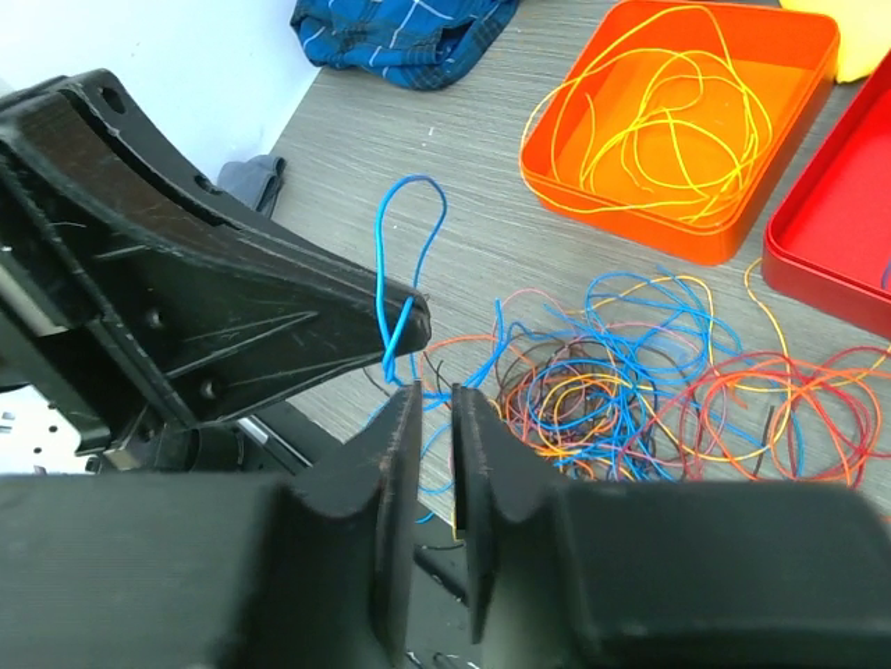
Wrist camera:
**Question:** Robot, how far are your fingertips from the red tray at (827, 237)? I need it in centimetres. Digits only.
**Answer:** 36.9

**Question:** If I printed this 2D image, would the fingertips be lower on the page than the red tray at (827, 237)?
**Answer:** yes

